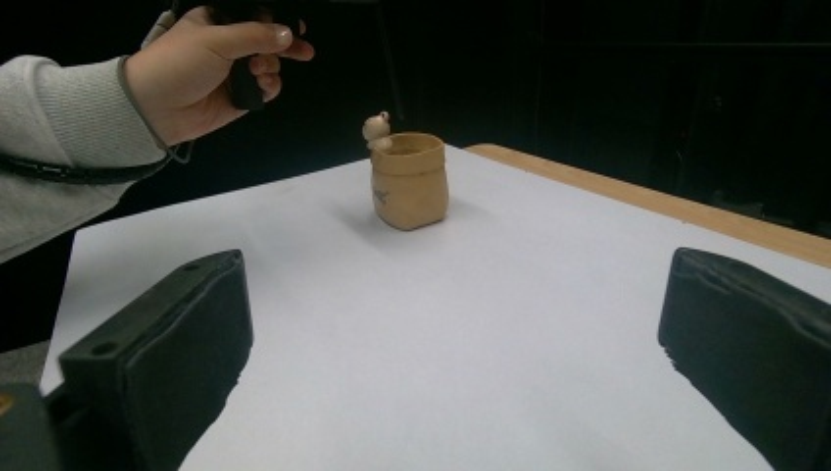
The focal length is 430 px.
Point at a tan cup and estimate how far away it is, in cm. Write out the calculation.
Location: (410, 197)
Endpoints: (372, 183), (444, 179)
Size in pixels = sqrt((444 - 372)^2 + (183 - 179)^2) = 72 px
True size: about 7.0 cm
Depth = focal length * true size / size in pixels = 430 * 7.0 / 72 = 41.8 cm
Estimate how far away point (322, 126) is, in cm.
112.5
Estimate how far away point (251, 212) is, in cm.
48.2
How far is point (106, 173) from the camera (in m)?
0.320
